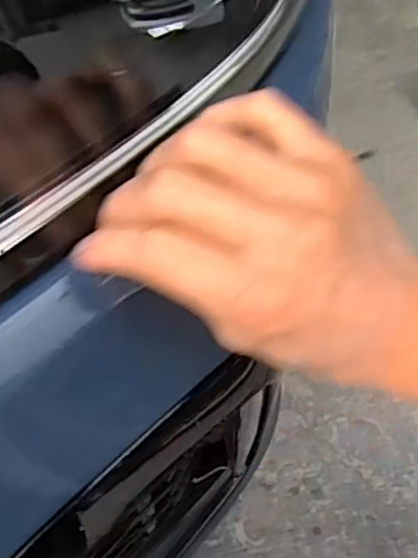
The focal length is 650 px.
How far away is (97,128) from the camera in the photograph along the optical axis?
0.866 ft

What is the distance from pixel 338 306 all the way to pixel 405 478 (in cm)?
69.9

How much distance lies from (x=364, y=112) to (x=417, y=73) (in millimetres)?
188

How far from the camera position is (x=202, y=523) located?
0.533 m

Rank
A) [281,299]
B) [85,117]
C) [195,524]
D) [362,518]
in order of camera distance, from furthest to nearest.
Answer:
[362,518] → [195,524] → [85,117] → [281,299]

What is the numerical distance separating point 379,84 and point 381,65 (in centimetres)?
7.1

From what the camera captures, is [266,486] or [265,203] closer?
[265,203]

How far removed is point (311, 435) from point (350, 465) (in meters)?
0.064

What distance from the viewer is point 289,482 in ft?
2.731

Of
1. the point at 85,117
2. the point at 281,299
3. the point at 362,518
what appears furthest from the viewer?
the point at 362,518

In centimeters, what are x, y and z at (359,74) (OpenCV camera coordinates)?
(33.0, -44.7, 141.9)

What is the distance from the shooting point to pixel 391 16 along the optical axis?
1556mm

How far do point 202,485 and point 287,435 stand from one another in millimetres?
383

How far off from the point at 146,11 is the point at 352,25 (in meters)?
1.147

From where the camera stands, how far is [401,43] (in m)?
1.499

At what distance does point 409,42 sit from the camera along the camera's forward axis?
4.994ft

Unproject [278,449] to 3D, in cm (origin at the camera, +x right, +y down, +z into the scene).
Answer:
(9.3, 22.7, 86.1)

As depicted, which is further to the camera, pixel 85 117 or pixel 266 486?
pixel 266 486

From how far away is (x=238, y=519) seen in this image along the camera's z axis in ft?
2.626

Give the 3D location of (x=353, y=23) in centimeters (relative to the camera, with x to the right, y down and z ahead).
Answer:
(33.7, -59.5, 151.6)

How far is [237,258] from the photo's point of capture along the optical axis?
218 millimetres

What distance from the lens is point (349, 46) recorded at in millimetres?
1479

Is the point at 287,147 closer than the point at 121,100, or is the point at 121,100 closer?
the point at 287,147
